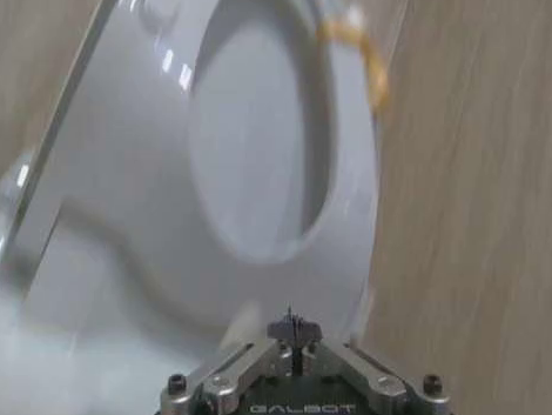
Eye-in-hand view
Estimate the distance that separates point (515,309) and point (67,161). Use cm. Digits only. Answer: 65.6
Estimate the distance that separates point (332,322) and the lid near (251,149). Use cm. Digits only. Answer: 19.5
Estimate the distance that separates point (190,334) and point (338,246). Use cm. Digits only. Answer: 18.7
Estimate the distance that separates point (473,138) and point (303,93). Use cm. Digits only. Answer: 43.5
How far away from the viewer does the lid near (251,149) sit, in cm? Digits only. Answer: 49.8
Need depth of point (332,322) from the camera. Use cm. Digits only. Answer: 46.8
